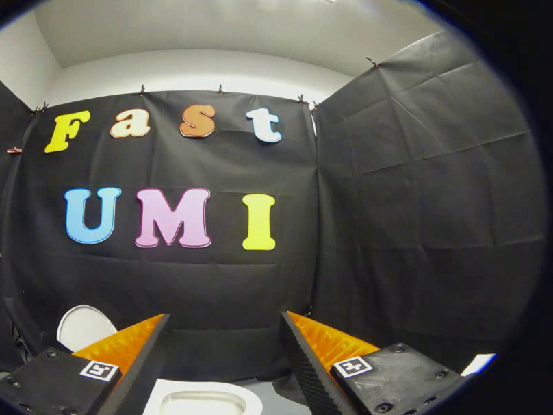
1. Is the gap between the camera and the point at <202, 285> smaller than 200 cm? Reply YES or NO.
YES.
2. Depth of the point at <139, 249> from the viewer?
87.1 cm.
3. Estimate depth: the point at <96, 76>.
94.5 cm.
